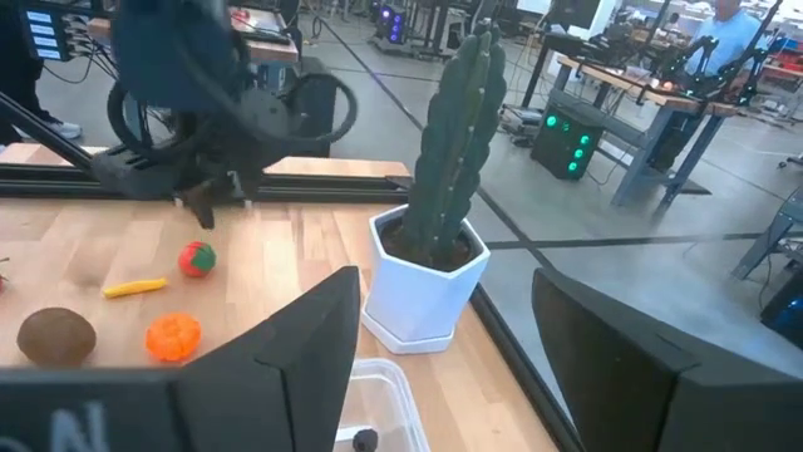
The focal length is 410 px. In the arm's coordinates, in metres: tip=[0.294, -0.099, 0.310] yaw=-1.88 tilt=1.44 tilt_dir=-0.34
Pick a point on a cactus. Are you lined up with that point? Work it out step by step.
Cactus: at (457, 138)
Spot straight below the gripper: below the picture
Error right in the picture ≈ 0.050 m
Error up in the picture ≈ 0.286 m
Picture right, in the arm's axes = (cos(yaw), sin(yaw)) = (cos(-1.88), sin(-1.88)) = (-0.304, -0.953)
Picture up, in the arm's axes = (-sin(yaw), cos(yaw)) = (0.953, -0.304)
Move = error right × picture right + error up × picture up = 0.050 × (-0.304, -0.953) + 0.286 × (0.953, -0.304) = (0.257, -0.135) m
Target = tip + move = (0.294, -0.099) + (0.257, -0.135) = (0.551, -0.234) m
Length of the move = √(0.257² + (-0.135)²) = 0.290 m
Lined up (within 0.02 m)? 0.290 ≥ 0.02, so no
